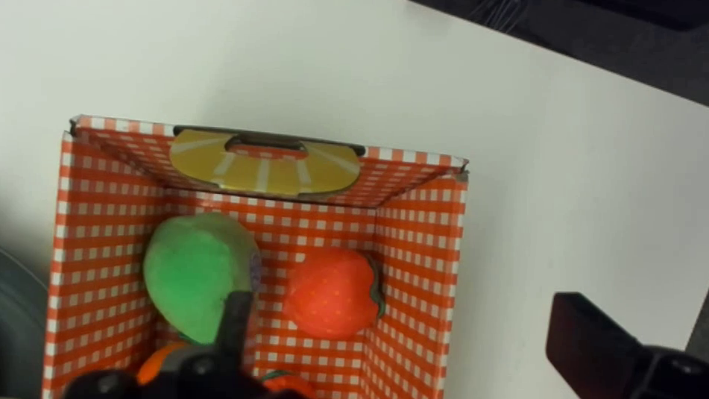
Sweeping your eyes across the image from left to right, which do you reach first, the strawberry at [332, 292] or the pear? The pear.
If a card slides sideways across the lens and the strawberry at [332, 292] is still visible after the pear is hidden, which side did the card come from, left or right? Left.
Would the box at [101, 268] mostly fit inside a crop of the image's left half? Yes.
